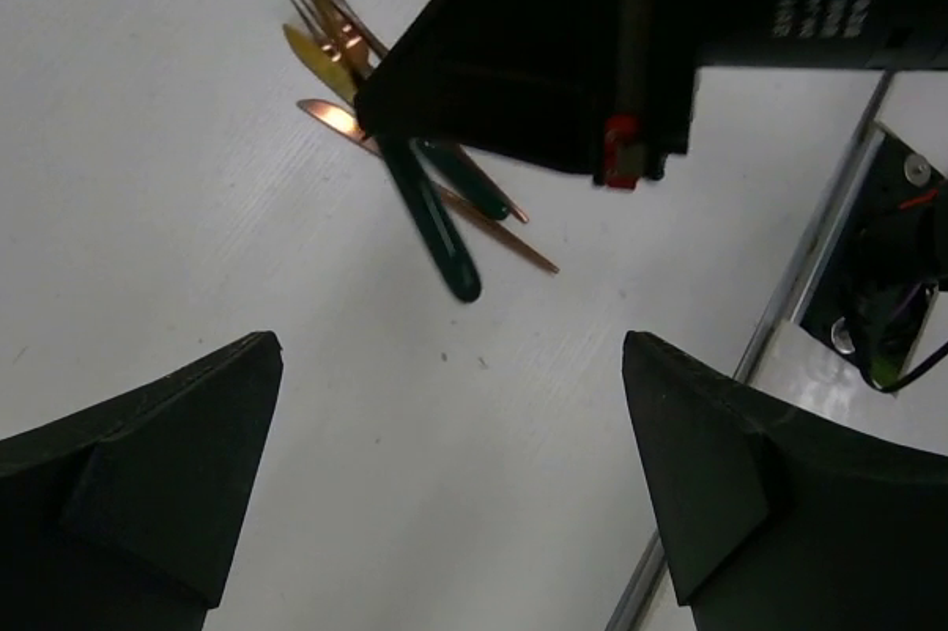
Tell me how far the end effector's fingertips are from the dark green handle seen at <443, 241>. roughly 0.084 meters
